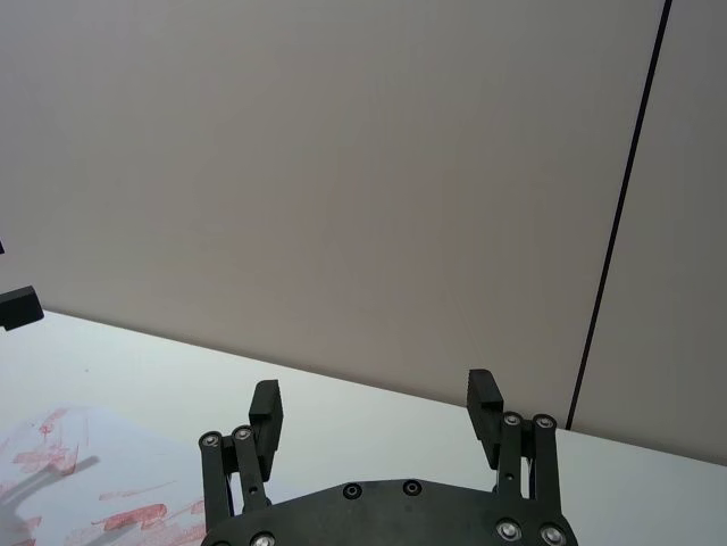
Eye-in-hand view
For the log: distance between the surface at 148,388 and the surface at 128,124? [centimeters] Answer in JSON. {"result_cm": 29.9}
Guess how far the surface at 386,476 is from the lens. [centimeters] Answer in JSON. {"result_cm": 38.1}
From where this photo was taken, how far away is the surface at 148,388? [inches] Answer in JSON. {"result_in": 18.7}
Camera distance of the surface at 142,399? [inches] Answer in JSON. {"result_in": 18.0}
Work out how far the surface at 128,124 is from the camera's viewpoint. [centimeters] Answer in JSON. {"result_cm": 51.0}
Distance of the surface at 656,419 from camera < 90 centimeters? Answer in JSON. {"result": true}
